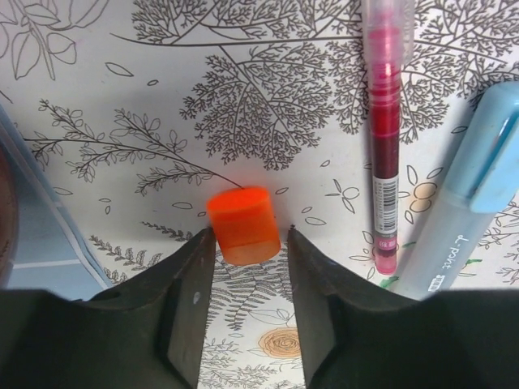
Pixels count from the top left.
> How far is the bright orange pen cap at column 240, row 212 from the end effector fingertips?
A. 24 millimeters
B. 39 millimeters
A. 24 millimeters
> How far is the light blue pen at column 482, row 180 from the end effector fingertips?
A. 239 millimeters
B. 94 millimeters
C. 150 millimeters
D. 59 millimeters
B. 94 millimeters
